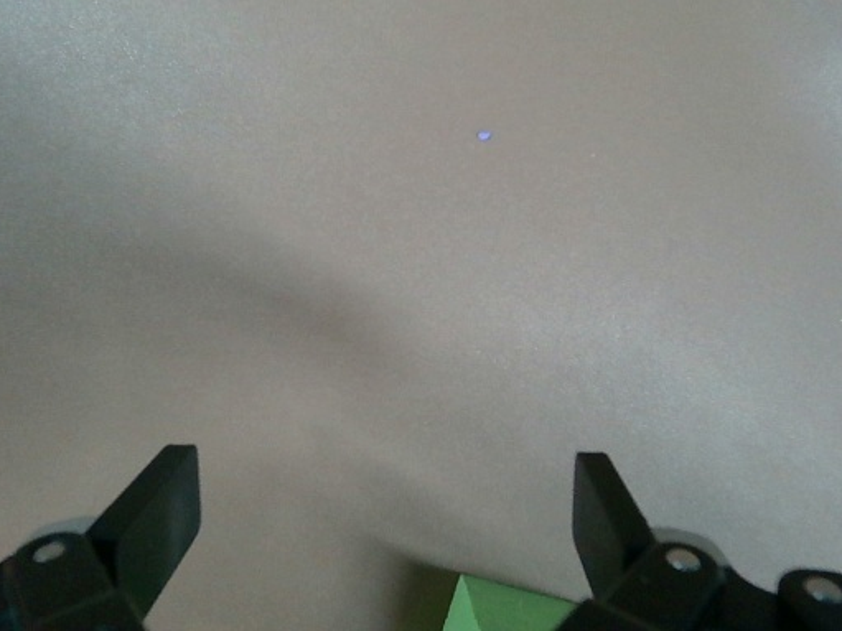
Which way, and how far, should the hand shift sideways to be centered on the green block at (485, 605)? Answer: 32 mm right
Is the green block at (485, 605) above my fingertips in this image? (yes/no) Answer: No
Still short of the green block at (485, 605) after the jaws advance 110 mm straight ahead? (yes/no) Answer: No
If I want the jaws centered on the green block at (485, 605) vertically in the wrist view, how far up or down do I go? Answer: 81 mm down
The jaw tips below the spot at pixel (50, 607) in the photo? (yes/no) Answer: No
